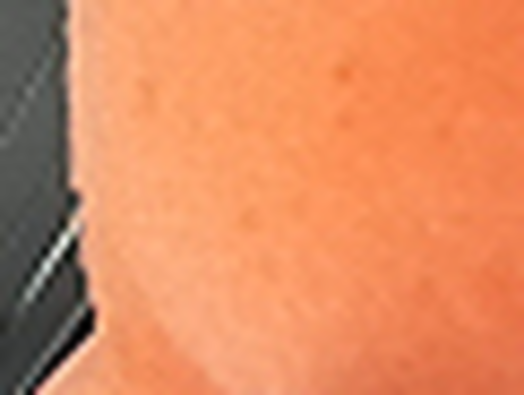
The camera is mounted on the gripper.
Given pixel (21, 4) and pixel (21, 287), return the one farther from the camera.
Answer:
pixel (21, 287)
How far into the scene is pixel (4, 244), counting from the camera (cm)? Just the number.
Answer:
83.1
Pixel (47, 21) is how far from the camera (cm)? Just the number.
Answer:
60.8
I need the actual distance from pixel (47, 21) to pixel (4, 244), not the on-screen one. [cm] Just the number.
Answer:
31.5
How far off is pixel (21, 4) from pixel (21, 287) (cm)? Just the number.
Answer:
45.0
